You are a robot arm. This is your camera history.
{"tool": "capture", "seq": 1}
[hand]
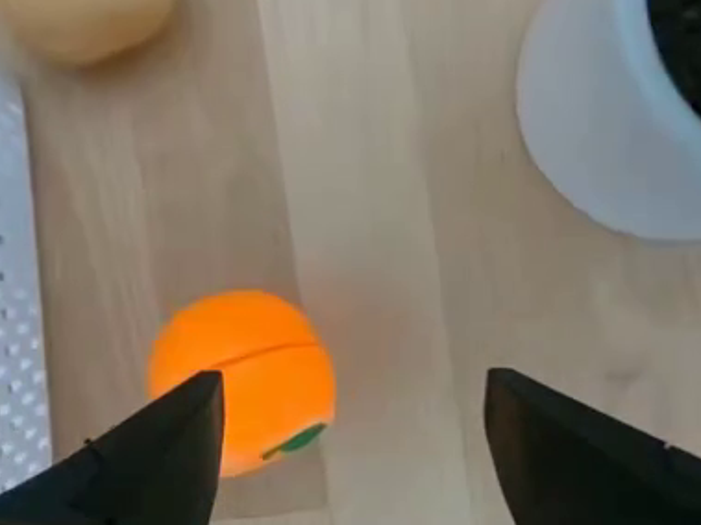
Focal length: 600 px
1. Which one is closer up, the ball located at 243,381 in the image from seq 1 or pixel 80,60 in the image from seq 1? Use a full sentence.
The nearer to the camera, of the ball located at 243,381 in the image from seq 1 and pixel 80,60 in the image from seq 1, is the ball located at 243,381 in the image from seq 1.
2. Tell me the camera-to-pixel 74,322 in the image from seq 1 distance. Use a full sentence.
The camera is separated from pixel 74,322 in the image from seq 1 by 19.7cm.
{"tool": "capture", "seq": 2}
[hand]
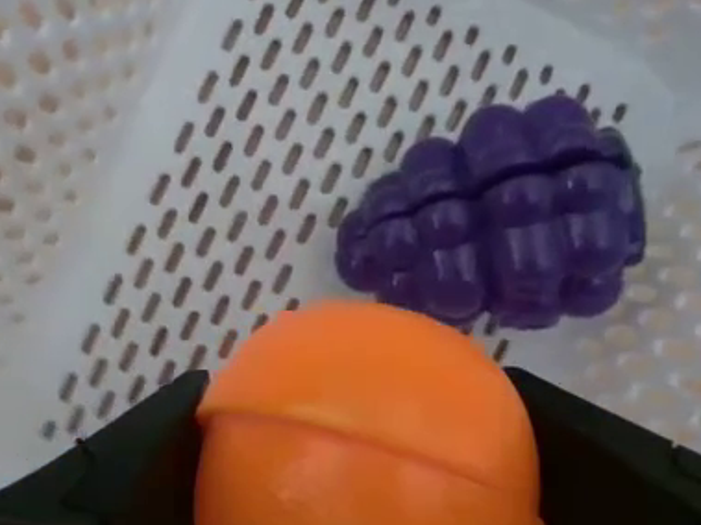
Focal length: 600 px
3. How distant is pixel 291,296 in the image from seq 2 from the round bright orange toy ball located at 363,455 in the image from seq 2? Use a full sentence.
The estimated distance from pixel 291,296 in the image from seq 2 to the round bright orange toy ball located at 363,455 in the image from seq 2 is 8.6cm.
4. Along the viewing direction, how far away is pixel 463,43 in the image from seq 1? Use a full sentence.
The distance between the lens and pixel 463,43 in the image from seq 1 is 20.0cm.
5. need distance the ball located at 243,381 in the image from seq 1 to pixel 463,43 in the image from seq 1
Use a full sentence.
As the crow flies, the ball located at 243,381 in the image from seq 1 to pixel 463,43 in the image from seq 1 is 13.0cm.
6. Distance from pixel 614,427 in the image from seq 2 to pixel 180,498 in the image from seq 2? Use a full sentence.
The straight-line distance between pixel 180,498 in the image from seq 2 and pixel 614,427 in the image from seq 2 is 5.9cm.
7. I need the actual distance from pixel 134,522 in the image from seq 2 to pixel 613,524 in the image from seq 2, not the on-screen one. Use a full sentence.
The Euclidean distance from pixel 134,522 in the image from seq 2 to pixel 613,524 in the image from seq 2 measures 5.6cm.
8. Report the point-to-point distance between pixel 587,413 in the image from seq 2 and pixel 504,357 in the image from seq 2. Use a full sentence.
From pixel 587,413 in the image from seq 2 to pixel 504,357 in the image from seq 2 it is 7.9cm.
